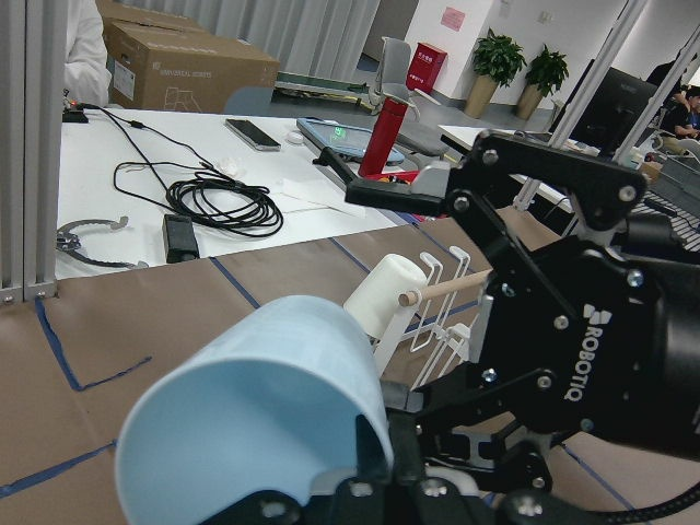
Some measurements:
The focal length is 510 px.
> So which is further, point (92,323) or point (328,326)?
point (92,323)
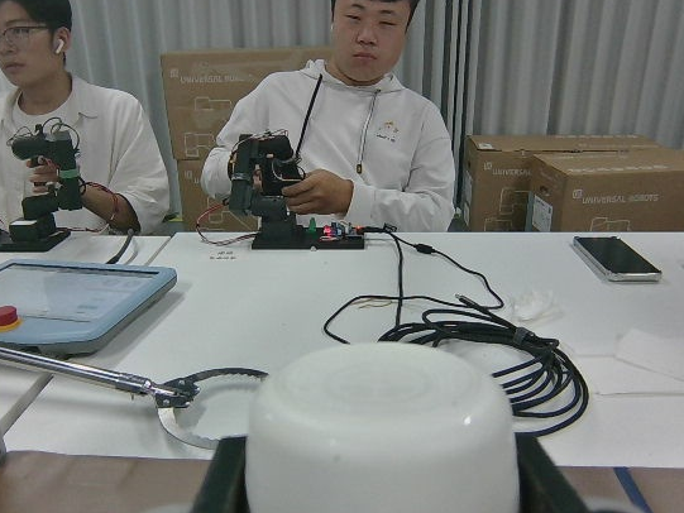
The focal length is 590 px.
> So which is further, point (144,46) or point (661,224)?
point (144,46)
